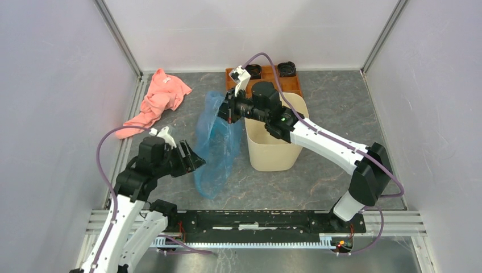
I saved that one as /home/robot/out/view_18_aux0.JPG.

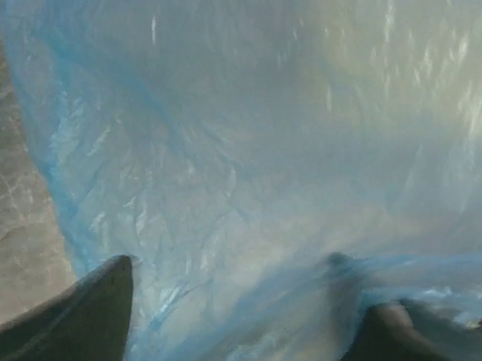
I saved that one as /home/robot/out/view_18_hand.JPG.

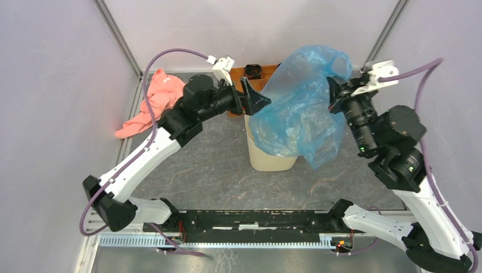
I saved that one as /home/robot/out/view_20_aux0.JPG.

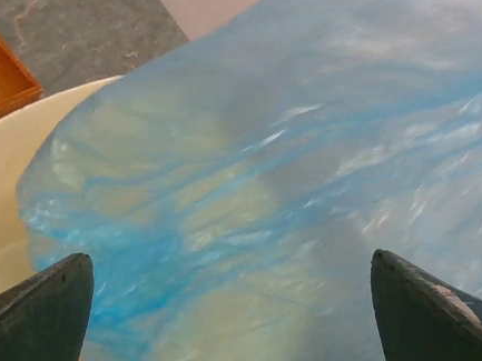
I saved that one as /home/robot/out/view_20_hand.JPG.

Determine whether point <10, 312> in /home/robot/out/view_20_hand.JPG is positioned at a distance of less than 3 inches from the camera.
No.
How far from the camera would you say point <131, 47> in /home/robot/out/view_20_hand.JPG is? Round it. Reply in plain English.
By my estimate, point <131, 47> in /home/robot/out/view_20_hand.JPG is 28 inches from the camera.
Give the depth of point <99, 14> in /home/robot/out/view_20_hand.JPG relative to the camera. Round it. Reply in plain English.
The range from the camera to point <99, 14> in /home/robot/out/view_20_hand.JPG is 27 inches.
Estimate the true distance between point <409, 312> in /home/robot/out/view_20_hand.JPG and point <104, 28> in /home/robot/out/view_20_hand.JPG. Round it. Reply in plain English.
Point <409, 312> in /home/robot/out/view_20_hand.JPG and point <104, 28> in /home/robot/out/view_20_hand.JPG are 26 inches apart.
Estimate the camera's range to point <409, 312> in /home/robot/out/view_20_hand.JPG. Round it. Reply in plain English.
The photo places point <409, 312> in /home/robot/out/view_20_hand.JPG at a depth of 5 inches.
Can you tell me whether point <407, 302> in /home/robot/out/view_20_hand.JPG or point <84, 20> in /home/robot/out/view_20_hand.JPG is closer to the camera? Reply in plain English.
Looking at point <407, 302> in /home/robot/out/view_20_hand.JPG and point <84, 20> in /home/robot/out/view_20_hand.JPG, what sits nearer the lens is point <407, 302> in /home/robot/out/view_20_hand.JPG.
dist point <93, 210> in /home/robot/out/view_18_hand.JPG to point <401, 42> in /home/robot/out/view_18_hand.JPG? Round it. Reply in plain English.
The segment joining point <93, 210> in /home/robot/out/view_18_hand.JPG and point <401, 42> in /home/robot/out/view_18_hand.JPG has a length of 8 inches.
